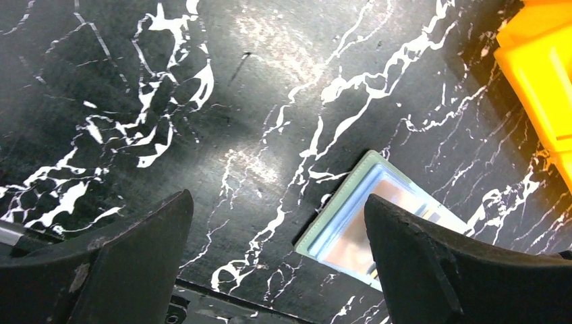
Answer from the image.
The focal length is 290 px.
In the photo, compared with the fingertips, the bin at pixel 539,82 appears higher.
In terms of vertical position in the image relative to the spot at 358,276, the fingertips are further up.
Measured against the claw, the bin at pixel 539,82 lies right.
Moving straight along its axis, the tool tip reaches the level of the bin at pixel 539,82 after 9.3 centimeters.
